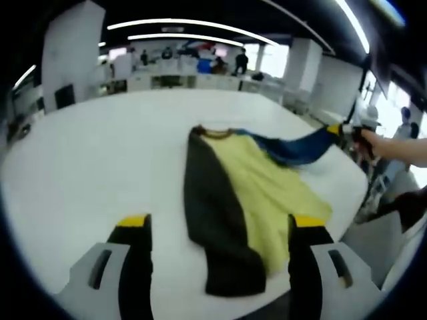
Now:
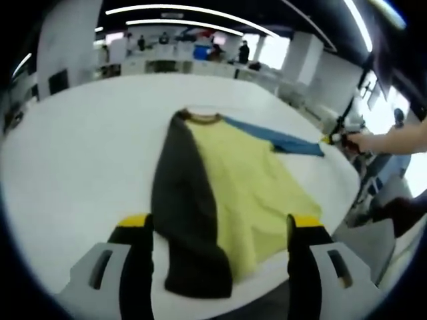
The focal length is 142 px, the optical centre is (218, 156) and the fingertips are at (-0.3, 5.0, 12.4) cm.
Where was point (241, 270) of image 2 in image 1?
[272, 266]
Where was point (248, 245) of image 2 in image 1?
[277, 246]
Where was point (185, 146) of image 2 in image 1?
[206, 160]
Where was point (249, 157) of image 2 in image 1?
[265, 167]
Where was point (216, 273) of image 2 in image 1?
[250, 274]
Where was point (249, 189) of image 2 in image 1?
[270, 197]
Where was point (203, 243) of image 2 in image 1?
[236, 247]
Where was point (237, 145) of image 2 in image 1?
[252, 157]
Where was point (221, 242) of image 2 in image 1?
[252, 245]
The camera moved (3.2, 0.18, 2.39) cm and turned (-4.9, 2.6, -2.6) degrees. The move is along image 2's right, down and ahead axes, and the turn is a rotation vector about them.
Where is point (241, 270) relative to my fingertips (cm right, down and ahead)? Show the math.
In image 1: (272, 266)
Lens distortion: too large to triangulate
Depth ≈ 13.3 cm
Right of the camera ≈ 2.9 cm
Down from the camera ≈ 14.2 cm
Offset = (right, down, depth) − fingertips = (2.9, 14.2, 13.3) − (-0.3, 5.0, 12.4) = (3.2, 9.2, 0.9) cm
Between the fingers? no
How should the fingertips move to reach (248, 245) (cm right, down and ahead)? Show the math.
In image 1: (277, 246)
Lens distortion: too large to triangulate
Depth ≈ 15.7 cm
Right of the camera ≈ 3.9 cm
Down from the camera ≈ 11.8 cm
Offset = (right, down, depth) − fingertips = (3.9, 11.8, 15.7) − (-0.3, 5.0, 12.4) = (4.2, 6.8, 3.3) cm
Between the fingers? no
